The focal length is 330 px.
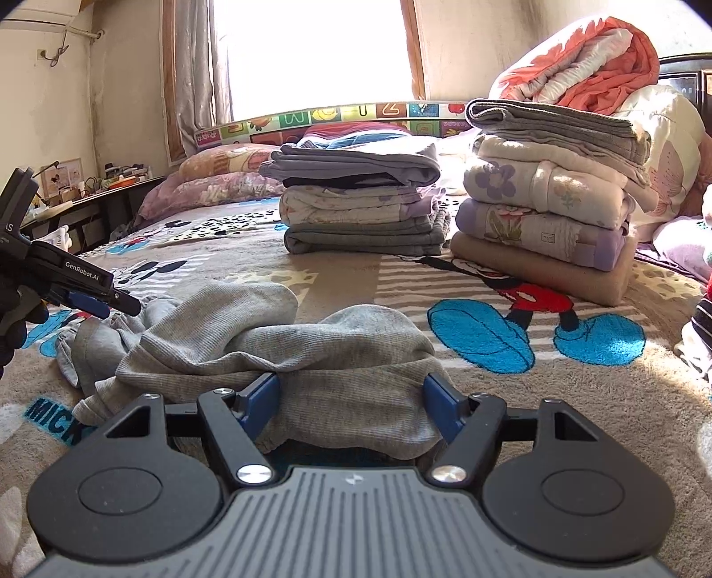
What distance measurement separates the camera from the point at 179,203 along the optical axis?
1301 millimetres

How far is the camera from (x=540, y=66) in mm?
572

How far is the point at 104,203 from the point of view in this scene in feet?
5.90

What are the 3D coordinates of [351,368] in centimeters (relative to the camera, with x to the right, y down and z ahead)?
(0.0, 2.9, 14.0)

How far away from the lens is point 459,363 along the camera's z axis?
231mm

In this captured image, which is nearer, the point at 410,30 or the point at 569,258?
the point at 569,258

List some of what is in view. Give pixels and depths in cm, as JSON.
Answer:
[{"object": "sweatpants", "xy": [347, 355], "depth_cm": 14.1}, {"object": "cluttered desk", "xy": [89, 190], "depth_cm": 147.3}, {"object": "orange-and-white quilt", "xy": [583, 62], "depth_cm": 48.8}]

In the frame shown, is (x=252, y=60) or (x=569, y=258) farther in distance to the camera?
(x=252, y=60)

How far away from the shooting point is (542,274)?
13.05 inches

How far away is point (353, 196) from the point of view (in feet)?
1.54

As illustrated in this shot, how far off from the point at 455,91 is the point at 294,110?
85.5 cm

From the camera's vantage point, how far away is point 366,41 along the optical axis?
1361mm

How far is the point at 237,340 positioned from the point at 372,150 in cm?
36.3

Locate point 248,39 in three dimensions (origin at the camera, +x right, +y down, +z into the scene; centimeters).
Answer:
(-57.2, -144.7, 134.9)

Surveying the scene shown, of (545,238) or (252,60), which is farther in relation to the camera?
(252,60)

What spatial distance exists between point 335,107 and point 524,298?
1558 mm

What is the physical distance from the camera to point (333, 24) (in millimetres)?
1321

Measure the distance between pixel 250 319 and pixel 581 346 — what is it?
25.1cm
